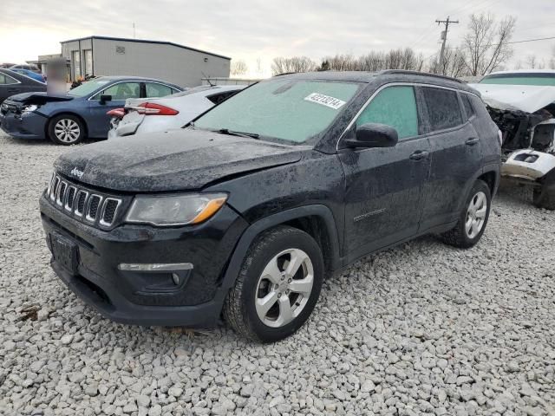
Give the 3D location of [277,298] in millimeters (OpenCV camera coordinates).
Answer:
(3, 560, 2801)

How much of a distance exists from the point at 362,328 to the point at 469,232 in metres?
2.14

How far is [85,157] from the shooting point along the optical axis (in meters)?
2.77

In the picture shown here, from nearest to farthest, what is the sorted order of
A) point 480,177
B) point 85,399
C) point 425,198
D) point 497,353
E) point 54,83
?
point 85,399
point 497,353
point 425,198
point 480,177
point 54,83

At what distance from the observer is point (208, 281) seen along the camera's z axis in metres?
2.46

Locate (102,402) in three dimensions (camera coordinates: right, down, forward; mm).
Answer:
(-913, 1018, 2367)

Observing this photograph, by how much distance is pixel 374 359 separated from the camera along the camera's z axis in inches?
112

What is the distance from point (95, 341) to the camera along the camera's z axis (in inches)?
112

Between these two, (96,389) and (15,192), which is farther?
(15,192)

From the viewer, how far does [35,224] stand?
4.75m

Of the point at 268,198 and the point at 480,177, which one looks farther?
the point at 480,177

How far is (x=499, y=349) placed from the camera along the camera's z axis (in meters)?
3.02

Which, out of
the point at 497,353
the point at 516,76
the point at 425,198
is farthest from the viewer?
the point at 516,76

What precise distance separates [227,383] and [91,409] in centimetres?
71

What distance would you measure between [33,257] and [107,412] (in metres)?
2.16

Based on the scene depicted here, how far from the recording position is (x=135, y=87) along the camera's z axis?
10.2m

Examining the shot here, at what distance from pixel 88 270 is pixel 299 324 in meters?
1.34

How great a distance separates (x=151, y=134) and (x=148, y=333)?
1.40 m

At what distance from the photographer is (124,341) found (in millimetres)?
2857

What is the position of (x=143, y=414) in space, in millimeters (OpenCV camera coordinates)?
(-682, 1052, 2305)

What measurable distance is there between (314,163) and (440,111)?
1802 millimetres

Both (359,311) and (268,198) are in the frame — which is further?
(359,311)

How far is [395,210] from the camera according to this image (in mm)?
3477
